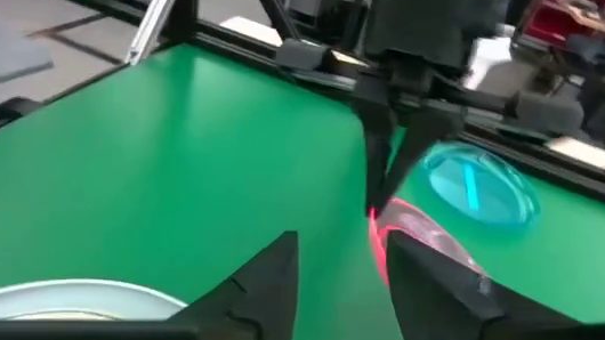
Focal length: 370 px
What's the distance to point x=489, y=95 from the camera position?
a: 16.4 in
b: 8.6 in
b
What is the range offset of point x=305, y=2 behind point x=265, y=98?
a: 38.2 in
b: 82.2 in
b
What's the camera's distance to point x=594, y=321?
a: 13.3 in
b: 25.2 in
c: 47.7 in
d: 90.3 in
a
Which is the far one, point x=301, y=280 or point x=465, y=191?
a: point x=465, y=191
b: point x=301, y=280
a
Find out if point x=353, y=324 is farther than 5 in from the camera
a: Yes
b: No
a
